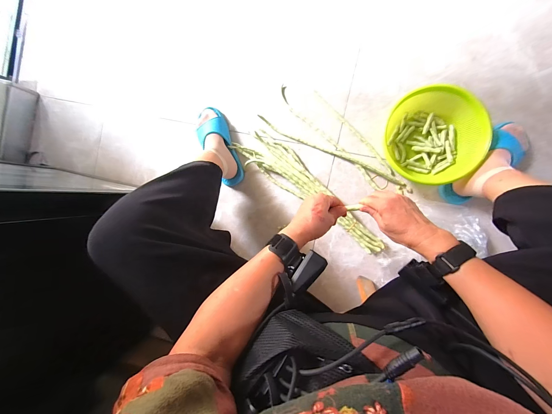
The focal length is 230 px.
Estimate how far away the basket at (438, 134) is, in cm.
60.1
